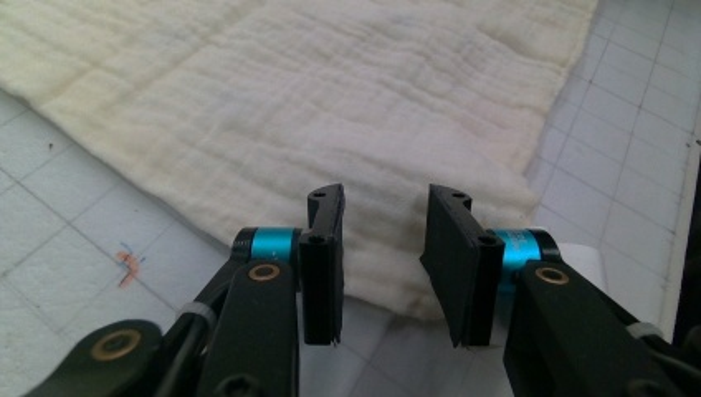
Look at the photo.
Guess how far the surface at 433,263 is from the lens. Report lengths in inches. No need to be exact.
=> 3 in.
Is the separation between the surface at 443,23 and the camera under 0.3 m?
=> Yes.
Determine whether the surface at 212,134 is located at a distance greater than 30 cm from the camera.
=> No.
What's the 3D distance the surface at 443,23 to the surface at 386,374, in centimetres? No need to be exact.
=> 16 cm.
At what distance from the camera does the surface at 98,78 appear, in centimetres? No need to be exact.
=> 13 cm.
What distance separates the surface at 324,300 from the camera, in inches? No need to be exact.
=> 3 in.
